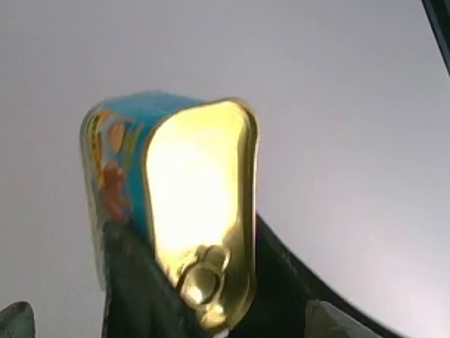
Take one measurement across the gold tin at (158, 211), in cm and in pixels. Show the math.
True size ~ 6.7 cm
Edge pixels: (90, 210), (254, 213)
Apparent size = sqrt((254 - 90)**2 + (213 - 210)**2) = 164 px
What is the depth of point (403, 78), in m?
0.83
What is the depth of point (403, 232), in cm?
84.6
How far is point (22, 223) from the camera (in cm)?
81.0
